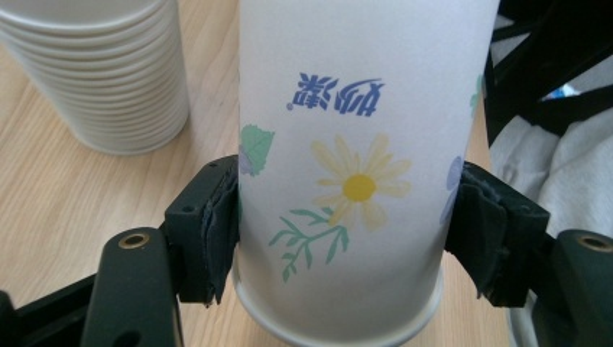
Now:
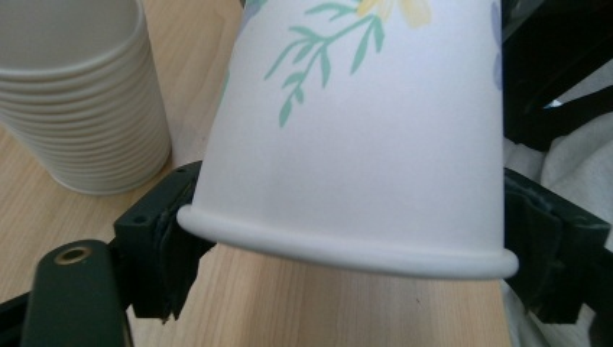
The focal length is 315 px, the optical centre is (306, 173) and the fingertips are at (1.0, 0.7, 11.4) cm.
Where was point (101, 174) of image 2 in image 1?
[124, 134]
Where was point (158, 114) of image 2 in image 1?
[180, 77]
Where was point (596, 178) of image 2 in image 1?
[606, 162]
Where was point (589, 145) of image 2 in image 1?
[604, 131]
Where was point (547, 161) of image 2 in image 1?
[561, 143]
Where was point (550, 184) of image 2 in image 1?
[560, 164]
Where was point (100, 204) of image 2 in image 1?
[121, 164]
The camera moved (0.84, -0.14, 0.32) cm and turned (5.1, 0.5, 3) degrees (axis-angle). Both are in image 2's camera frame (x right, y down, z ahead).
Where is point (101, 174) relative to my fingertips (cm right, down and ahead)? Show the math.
Same point in image 1: (124, 134)
Lens distortion: small
Without the rotation = (124, 134) rotated by (-5.1, -0.5, -3) degrees = (120, 172)
Shift in x = 120 - 101 = 19 px
Pixels from centre = 120 - 306 = -186 px
Depth = (focal length * move right - pixels from centre * move ahead) / shift = (315 * 0.84 - (-186) * 0.32) / 19 = (264.6 - (-59.52)) / 19 = 324.12 / 19 = 17.1 cm
Right of the camera = (x - centre x) * depth / focal length = (101 - 306) * 17.1 / 315 = -11.1 cm
Down from the camera = (y - centre y) * depth / focal length = (174 - 173) * 17.1 / 315 = 0.1 cm
From the fingertips = (right, down, depth) - fingertips = (-11.1, 0.1, 17.1) - (1.0, 0.7, 11.4) = (-12.1, -0.6, 5.7) cm
Between the fingers? no
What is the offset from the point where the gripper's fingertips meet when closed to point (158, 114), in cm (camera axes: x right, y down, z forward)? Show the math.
Same point in image 1: (180, 77)
Lens distortion: small
Without the rotation = (180, 77) rotated by (-5.1, -0.5, -3) degrees = (176, 113)
Shift in x = 176 - 158 = 18 px
Pixels from centre = 176 - 306 = -130 px
Depth = (focal length * move right - pixels from centre * move ahead) / shift = (315 * 0.84 - (-130) * 0.32) / 18 = (264.6 - (-41.6)) / 18 = 306.2 / 18 = 17.0 cm
Right of the camera = (x - centre x) * depth / focal length = (158 - 306) * 17.0 / 315 = -8.0 cm
Down from the camera = (y - centre y) * depth / focal length = (114 - 173) * 17.0 / 315 = -3.2 cm
From the fingertips = (right, down, depth) - fingertips = (-8.0, -3.2, 17.0) - (1.0, 0.7, 11.4) = (-9.0, -3.9, 5.6) cm
Between the fingers? no
